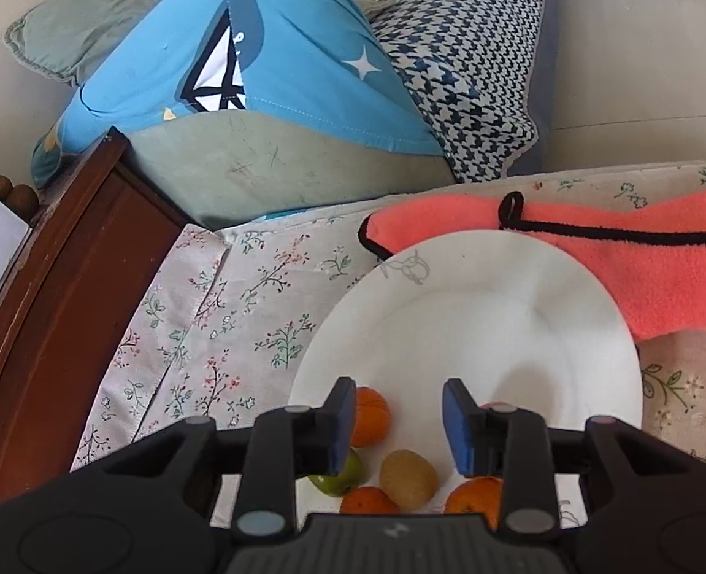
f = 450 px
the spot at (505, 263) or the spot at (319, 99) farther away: The spot at (319, 99).
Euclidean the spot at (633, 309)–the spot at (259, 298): 31 cm.
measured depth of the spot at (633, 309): 18 cm.
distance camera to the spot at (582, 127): 73 cm.
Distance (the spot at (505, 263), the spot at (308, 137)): 20 cm.
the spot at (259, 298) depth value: 40 cm.
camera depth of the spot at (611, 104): 71 cm.
